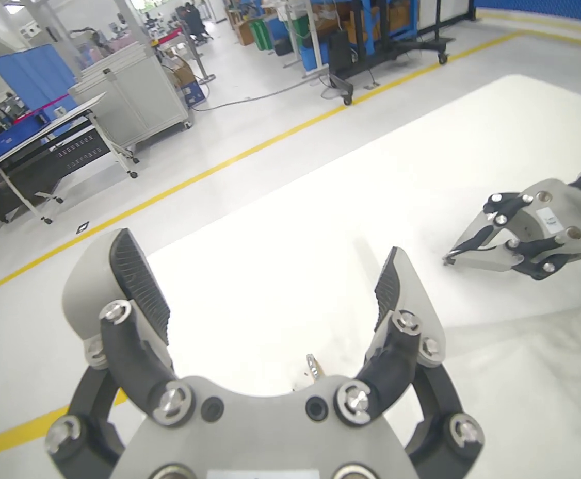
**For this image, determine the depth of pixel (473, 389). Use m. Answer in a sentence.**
The depth is 0.260 m.

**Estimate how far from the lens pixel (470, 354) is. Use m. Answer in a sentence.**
The depth is 0.279 m.

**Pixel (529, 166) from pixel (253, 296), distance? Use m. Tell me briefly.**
0.501 m

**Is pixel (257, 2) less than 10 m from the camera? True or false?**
true

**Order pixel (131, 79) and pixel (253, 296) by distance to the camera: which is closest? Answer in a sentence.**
I'd say pixel (253, 296).

